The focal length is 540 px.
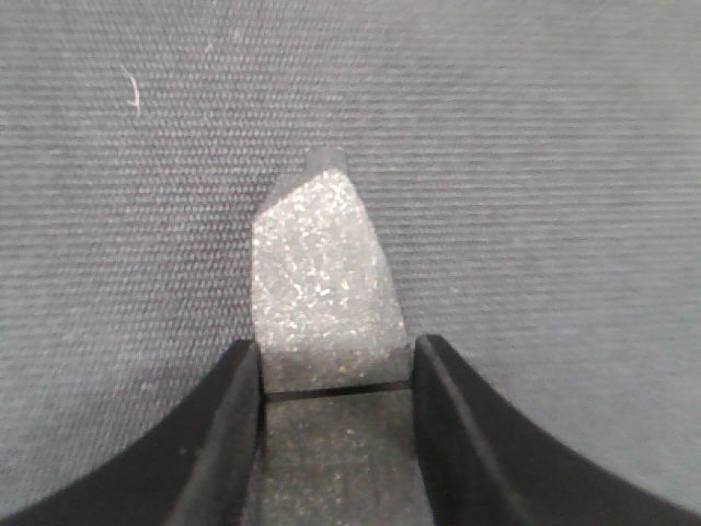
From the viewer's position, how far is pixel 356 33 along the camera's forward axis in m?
0.15

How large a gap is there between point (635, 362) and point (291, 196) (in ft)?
0.38

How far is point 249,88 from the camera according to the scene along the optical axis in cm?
14.8

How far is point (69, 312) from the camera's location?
13.9cm

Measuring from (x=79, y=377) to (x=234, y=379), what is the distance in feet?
0.21

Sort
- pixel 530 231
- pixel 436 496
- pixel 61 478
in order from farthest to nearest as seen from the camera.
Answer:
pixel 530 231 → pixel 61 478 → pixel 436 496

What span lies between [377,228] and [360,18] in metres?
0.06

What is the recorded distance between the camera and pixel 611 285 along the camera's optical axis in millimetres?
160

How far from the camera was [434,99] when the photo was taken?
0.15m

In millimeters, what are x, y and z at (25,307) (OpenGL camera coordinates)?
(-79, -17, -138)

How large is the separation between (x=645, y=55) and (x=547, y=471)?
0.474 ft

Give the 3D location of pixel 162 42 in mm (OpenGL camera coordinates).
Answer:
(-47, 53, -146)

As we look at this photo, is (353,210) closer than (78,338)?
Yes

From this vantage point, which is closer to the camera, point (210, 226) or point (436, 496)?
point (436, 496)

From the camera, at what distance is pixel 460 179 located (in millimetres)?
155

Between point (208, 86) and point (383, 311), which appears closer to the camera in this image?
point (383, 311)

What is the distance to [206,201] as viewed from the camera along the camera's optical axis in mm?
144

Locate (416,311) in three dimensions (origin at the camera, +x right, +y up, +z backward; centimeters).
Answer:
(2.2, -2.0, -15.1)

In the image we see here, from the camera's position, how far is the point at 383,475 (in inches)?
4.28

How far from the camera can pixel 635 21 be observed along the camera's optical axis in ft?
0.54

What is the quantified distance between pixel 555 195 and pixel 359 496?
101 millimetres

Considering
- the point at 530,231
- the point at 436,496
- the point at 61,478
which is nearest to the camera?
the point at 436,496

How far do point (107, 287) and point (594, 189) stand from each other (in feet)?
0.46
